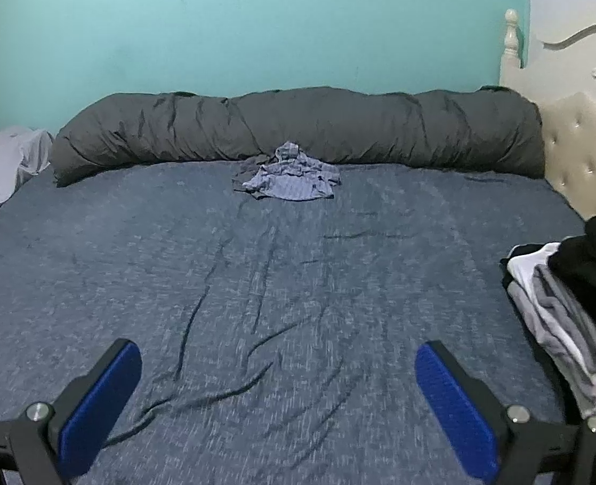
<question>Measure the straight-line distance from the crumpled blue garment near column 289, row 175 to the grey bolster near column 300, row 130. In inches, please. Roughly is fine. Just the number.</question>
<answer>7</answer>
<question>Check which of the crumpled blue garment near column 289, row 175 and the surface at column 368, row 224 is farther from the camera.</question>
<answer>crumpled blue garment near column 289, row 175</answer>
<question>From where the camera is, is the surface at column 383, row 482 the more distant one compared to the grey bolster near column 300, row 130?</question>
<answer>no</answer>
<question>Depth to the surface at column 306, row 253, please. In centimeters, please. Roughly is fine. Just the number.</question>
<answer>65</answer>
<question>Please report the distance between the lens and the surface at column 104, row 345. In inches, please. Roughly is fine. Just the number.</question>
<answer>18</answer>
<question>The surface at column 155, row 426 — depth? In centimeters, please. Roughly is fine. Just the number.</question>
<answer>37</answer>
